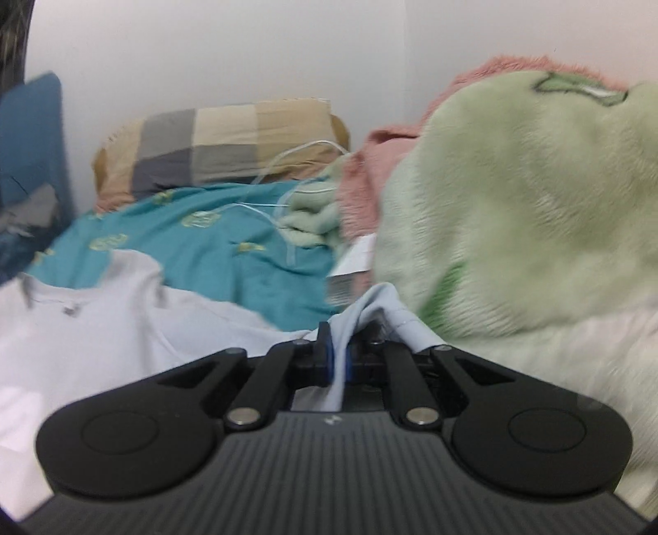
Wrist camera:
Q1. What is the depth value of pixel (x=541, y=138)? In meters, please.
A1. 0.12

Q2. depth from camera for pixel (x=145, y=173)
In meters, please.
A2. 0.64

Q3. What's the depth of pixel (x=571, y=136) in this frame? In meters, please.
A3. 0.11

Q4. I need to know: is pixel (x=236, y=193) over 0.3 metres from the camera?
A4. yes

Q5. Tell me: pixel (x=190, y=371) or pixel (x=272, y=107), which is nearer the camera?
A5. pixel (x=190, y=371)

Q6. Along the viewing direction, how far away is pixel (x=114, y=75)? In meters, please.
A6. 0.72

